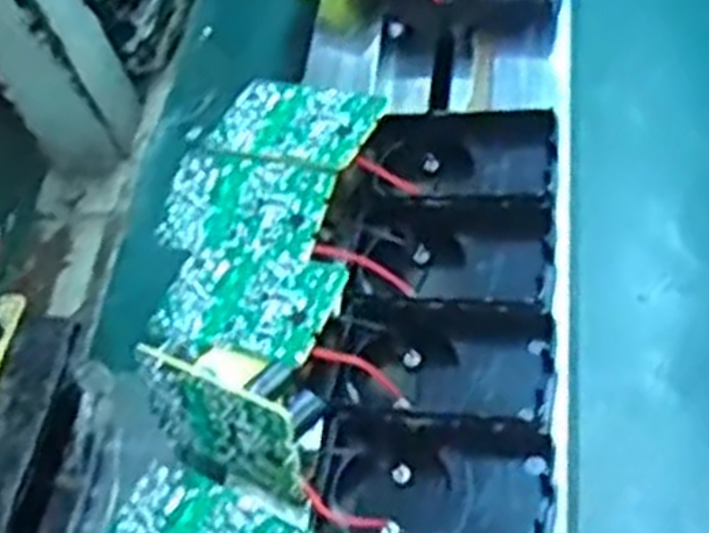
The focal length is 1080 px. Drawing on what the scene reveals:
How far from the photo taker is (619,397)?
40.8 centimetres

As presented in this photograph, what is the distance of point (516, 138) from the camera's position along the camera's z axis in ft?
1.326

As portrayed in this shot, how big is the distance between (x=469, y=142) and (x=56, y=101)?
20.0 cm

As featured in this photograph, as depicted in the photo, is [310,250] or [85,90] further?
[85,90]

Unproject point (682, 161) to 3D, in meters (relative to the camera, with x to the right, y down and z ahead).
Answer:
(0.145, -0.047, 0.468)

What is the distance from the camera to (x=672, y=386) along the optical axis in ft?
1.333

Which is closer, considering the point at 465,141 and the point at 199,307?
the point at 199,307

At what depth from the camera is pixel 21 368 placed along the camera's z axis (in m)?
0.420

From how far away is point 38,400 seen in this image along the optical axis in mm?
407

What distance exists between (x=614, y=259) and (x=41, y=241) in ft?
0.862

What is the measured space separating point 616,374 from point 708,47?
0.183 m

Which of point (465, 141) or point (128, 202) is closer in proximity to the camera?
point (465, 141)

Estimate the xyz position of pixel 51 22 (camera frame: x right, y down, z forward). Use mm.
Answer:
(-127, -103, 468)

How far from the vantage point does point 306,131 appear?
15.42 inches

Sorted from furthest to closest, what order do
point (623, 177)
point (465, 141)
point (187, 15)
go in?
point (187, 15), point (623, 177), point (465, 141)

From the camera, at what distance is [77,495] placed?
0.413m

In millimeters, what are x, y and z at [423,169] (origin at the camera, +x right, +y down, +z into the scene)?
(27, -37, 415)

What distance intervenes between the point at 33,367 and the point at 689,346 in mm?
253

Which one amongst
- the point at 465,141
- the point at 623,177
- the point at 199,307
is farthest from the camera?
the point at 623,177

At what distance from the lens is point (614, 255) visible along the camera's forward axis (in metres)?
0.444

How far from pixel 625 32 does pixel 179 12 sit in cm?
23.2

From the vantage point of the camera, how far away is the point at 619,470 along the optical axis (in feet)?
1.281

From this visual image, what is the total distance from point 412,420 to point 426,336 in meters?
0.038
